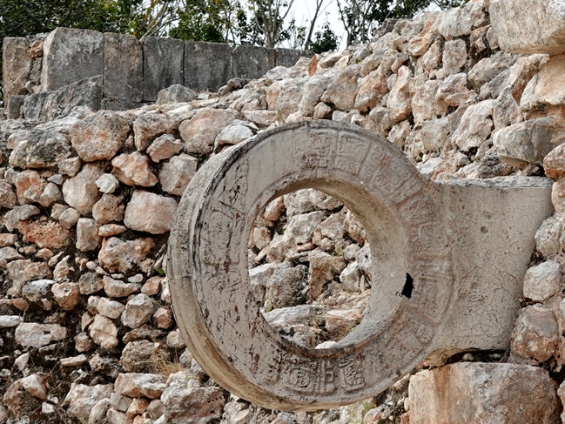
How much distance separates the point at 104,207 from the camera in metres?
19.3

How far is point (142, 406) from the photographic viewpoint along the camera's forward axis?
18437 millimetres

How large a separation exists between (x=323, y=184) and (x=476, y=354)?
89cm

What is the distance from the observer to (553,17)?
14799 millimetres

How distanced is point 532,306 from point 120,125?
480cm

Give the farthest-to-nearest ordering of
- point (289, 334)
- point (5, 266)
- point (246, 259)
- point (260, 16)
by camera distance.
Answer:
1. point (260, 16)
2. point (5, 266)
3. point (289, 334)
4. point (246, 259)

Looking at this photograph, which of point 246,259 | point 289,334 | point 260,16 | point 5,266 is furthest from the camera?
point 260,16

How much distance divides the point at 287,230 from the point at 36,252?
72.4 inches

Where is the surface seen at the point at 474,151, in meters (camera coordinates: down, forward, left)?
(-0.23, 16.26, -0.75)

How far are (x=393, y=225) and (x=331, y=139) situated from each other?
45cm

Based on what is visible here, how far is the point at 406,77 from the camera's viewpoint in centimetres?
1774

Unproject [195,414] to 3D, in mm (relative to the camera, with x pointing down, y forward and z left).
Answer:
(873, 18042, 375)

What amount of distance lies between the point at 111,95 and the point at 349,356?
7.92 meters

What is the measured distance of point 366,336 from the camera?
14.3m

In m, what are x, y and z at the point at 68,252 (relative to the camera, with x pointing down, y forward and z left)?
(0.19, 19.53, 1.00)

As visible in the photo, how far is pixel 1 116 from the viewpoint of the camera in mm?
33591

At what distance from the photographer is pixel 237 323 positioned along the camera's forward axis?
13.9 metres

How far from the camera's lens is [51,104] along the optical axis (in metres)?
21.8

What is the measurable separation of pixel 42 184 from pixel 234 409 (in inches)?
89.3

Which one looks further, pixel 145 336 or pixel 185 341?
pixel 145 336

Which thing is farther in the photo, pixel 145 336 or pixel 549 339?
pixel 145 336

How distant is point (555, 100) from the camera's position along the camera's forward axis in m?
15.1

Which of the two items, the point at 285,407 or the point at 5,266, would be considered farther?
the point at 5,266
